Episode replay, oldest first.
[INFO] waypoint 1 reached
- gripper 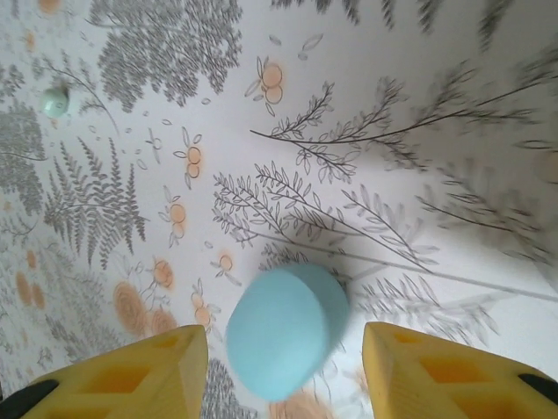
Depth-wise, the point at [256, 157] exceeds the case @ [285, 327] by 1.2 in.
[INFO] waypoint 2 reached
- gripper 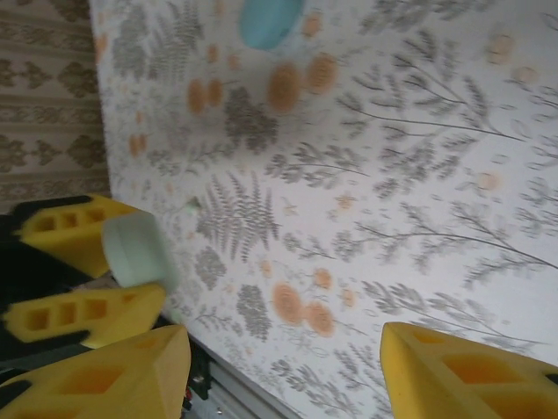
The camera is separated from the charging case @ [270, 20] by 10.0 in.
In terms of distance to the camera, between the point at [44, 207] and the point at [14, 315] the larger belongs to the point at [44, 207].
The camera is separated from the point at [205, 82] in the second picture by 14.7 in.
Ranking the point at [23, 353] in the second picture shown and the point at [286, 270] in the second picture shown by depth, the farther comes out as the point at [286, 270] in the second picture shown.
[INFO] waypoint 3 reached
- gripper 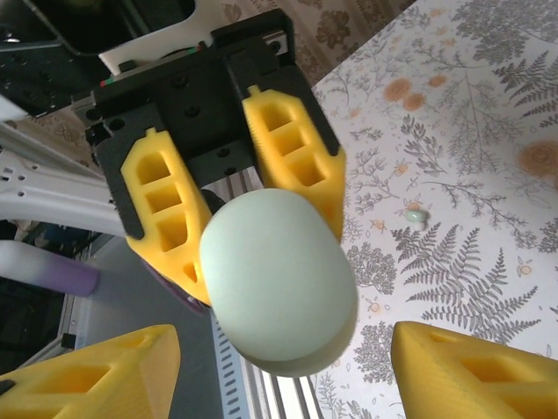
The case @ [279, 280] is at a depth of 3.7 in.
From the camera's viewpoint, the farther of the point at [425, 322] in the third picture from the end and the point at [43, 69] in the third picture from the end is the point at [43, 69] in the third picture from the end.
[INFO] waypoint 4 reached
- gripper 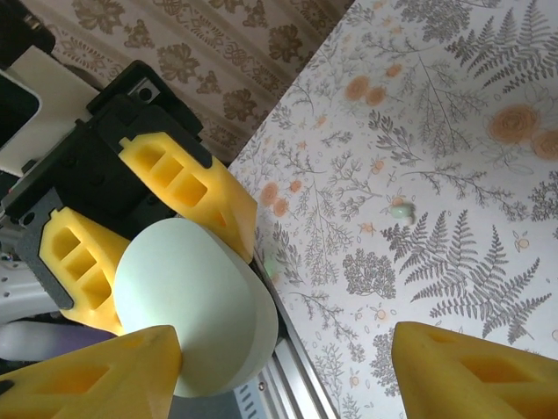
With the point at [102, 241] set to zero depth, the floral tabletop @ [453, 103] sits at 9.4 in.
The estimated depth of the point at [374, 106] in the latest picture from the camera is 17.7 in.
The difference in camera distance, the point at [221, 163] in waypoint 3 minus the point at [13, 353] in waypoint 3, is -97.4 in.
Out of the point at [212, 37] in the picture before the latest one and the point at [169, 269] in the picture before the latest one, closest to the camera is the point at [169, 269] in the picture before the latest one.
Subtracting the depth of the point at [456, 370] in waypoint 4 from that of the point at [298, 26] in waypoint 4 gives 21.9 in.
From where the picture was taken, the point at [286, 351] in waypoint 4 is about 16.5 in away.
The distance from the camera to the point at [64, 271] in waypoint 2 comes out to 7.8 in.
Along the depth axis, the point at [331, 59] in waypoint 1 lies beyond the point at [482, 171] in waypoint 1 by 0.9 in.
